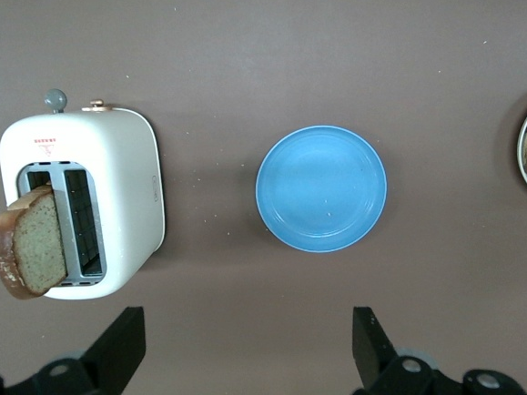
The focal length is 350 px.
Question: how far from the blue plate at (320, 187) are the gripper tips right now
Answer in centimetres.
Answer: The gap is 39.9 cm.

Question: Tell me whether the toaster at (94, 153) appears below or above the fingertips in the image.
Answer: In the image, the toaster at (94, 153) is above the fingertips.

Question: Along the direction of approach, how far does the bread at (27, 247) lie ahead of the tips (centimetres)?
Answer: 19.0 cm ahead.

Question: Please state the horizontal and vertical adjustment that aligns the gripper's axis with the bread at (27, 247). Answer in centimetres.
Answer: Aligning the claw with the bread at (27, 247) in gripper coordinates takes 23.9 cm to the left and 2.3 cm down.

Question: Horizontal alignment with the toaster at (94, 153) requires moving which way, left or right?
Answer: For the toaster at (94, 153), it's left.

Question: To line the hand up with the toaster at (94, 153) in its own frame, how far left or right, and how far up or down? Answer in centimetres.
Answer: You'd move 18.7 cm to the left and 7.2 cm up.

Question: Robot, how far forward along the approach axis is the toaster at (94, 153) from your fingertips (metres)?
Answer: About 0.230 m along the axis.

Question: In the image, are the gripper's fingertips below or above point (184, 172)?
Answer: In the image, the gripper's fingertips are below point (184, 172).

